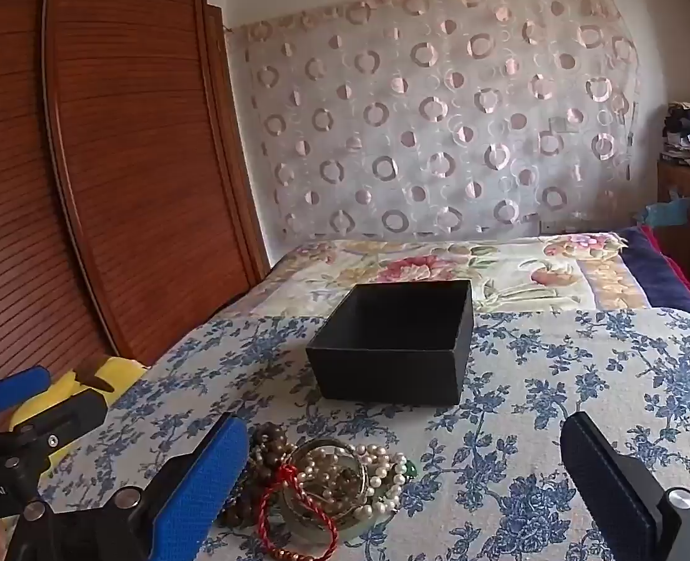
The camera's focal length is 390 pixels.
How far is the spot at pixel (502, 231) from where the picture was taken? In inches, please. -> The camera is 81.9 inches from the spot at pixel (502, 231).
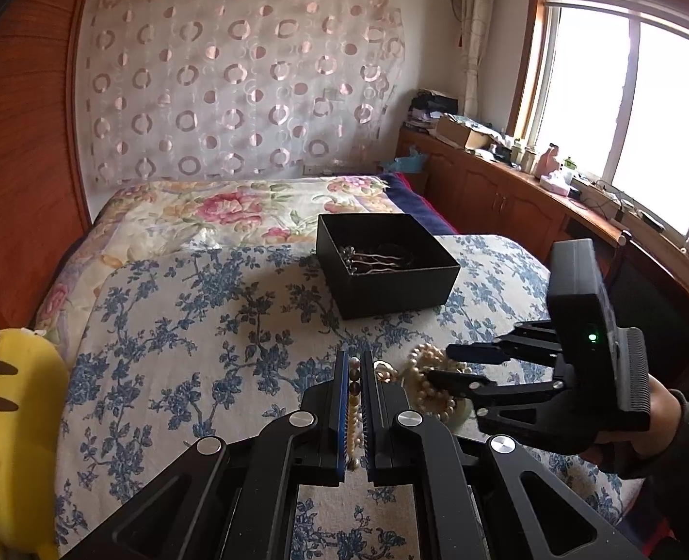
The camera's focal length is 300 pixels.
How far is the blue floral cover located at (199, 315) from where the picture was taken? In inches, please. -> The camera is 10.9 inches from the blue floral cover located at (199, 315).
